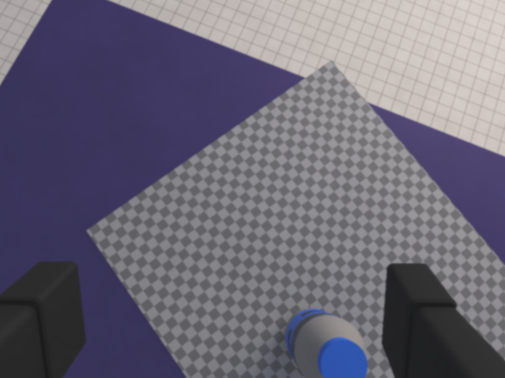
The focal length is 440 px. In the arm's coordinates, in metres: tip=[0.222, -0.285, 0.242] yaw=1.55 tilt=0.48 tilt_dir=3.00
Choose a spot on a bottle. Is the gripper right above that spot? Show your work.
Bottle: pixel (325, 345)
Spot straight below the gripper: (241, 283)
Gap right in the image ≈ 0.057 m
Gap up in the image ≈ -0.037 m
Image right, in the arm's axes = (cos(yaw), sin(yaw)) = (cos(1.55), sin(1.55)) = (0.021, 1.000)
Image up, in the arm's axes = (-sin(yaw), cos(yaw)) = (-1.000, 0.021)
Move = gap right * image right + gap up * image up = 0.057 * (0.021, 1.000) + (-0.037) * (-1.000, 0.021) = (0.038, 0.056) m
New position = tip + move = (0.222, -0.285) + (0.038, 0.056) = (0.260, -0.229) m
Distance to move = sqrt(0.038^2 + 0.056^2) = 0.068 m
Lined up (within 0.02 m)? 0.068 >= 0.02, so no
